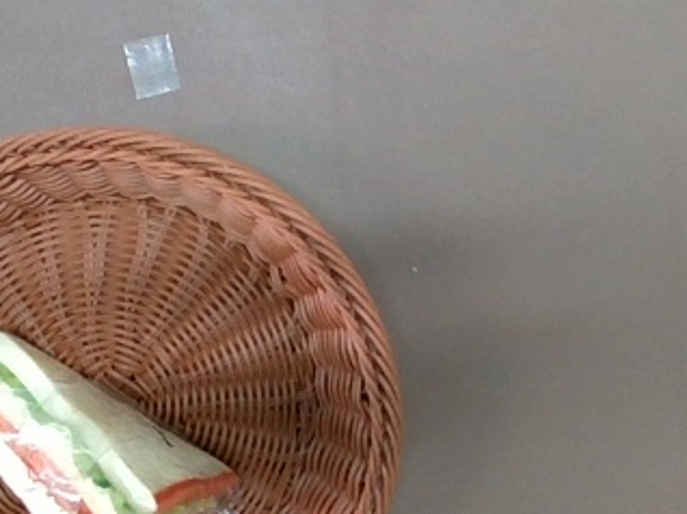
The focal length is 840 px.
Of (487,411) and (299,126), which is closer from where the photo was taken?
(299,126)

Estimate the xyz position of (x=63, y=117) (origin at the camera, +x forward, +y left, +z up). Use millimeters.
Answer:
(429, 149, 74)

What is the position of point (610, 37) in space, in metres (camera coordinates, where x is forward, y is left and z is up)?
(0.457, -0.138, 0.116)

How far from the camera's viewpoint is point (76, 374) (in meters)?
0.421

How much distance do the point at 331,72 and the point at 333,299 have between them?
124 millimetres

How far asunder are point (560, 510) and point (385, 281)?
0.542ft

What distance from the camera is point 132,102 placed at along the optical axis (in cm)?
43.3

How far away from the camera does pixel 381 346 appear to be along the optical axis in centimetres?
40.8

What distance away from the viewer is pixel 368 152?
1.480ft

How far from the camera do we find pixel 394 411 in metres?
0.415

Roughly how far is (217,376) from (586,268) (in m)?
0.208

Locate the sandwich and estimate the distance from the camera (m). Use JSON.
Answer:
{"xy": [89, 461], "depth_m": 0.356}

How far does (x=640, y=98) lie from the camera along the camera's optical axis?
1.522ft

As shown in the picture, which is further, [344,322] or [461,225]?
[461,225]

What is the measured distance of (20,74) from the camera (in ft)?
1.389

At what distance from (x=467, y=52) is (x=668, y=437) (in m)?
0.241

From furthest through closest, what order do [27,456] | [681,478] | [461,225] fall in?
[681,478], [461,225], [27,456]

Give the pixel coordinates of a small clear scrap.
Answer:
[150, 68]

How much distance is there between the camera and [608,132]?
465 mm
